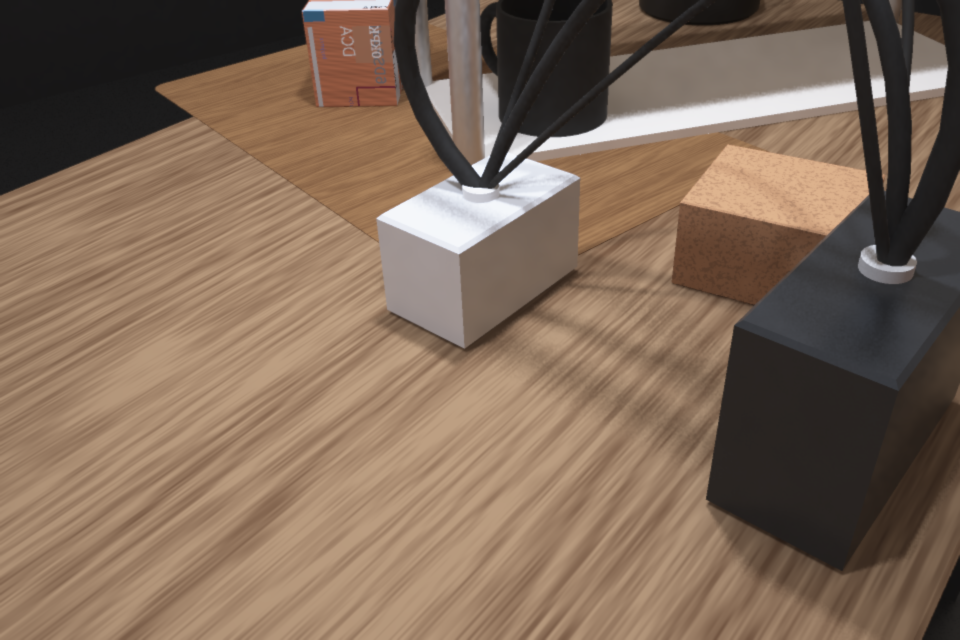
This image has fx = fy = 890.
measured distance the point at x=889, y=159 to the box @ x=758, y=220: 13.4 cm
measured distance the mug @ x=569, y=71 to the point at x=557, y=93: 1.7 cm
measured distance the point at x=602, y=450 to the point at x=866, y=206: 14.7 cm
measured distance the point at x=873, y=123 to the point at x=401, y=158: 38.6 cm
which nearer the point at x=889, y=159 vs the mug @ x=569, y=71: the point at x=889, y=159
depth to the point at x=13, y=540: 35.3 cm
more remote of the point at x=557, y=93 and the box @ x=758, y=220: the point at x=557, y=93
